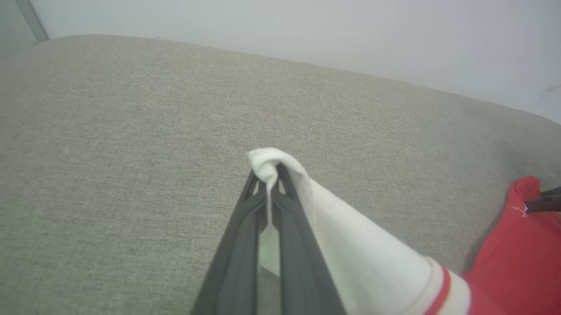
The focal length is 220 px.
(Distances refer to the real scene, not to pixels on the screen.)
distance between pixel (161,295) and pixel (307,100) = 0.243m
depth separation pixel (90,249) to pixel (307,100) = 0.152m
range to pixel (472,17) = 0.470m
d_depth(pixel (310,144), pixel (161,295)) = 0.102m
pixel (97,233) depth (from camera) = 0.136m
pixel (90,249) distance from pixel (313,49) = 0.551m
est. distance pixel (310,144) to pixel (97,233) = 0.185m
